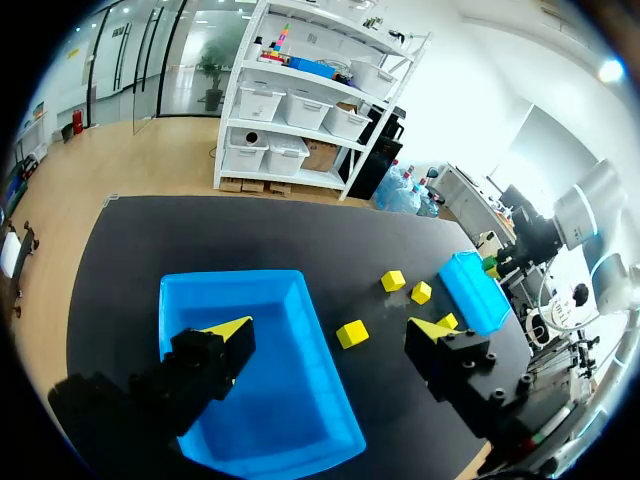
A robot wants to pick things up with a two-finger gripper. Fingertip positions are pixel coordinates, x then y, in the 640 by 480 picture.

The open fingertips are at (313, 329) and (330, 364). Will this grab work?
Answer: No

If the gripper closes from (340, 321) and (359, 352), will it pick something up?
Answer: Yes

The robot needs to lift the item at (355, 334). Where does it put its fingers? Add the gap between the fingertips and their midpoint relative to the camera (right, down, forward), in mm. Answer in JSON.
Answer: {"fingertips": [[343, 316], [356, 357]], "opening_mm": 67, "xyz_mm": [29, 135, 288]}

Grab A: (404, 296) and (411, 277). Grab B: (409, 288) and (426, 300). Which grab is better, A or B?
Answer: B

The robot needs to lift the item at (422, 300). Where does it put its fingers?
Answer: [[409, 285], [427, 302]]

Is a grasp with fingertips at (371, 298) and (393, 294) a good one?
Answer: No

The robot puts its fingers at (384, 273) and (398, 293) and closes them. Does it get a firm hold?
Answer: Yes

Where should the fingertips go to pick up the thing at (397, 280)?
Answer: [[383, 272], [397, 294]]

